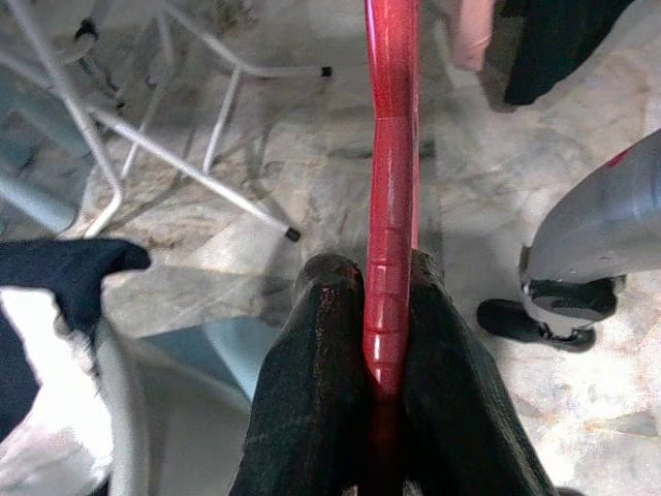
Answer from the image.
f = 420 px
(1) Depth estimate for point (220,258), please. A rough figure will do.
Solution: Approx. 962 millimetres
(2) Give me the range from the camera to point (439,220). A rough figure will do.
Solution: Approx. 878 millimetres
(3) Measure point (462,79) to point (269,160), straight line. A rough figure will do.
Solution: Approx. 513 millimetres
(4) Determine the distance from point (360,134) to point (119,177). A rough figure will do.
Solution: Approx. 552 millimetres
